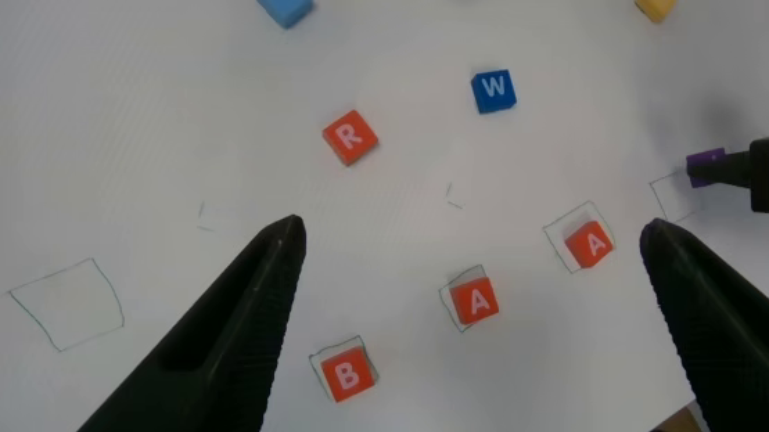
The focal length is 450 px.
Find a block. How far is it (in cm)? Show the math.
Pixel: (491, 83)
Opposite edges: (489, 72), (498, 110)
Apparent size = √((498 − 489)² + (110 − 72)²) = 39 px
True size ≈ 3.1 cm
Depth = focal length × true size ÷ apparent size = 450 × 3.1 ÷ 39 = 35.8 cm
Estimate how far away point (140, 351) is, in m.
0.297
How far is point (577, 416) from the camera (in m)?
0.378
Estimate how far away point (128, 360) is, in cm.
29.4
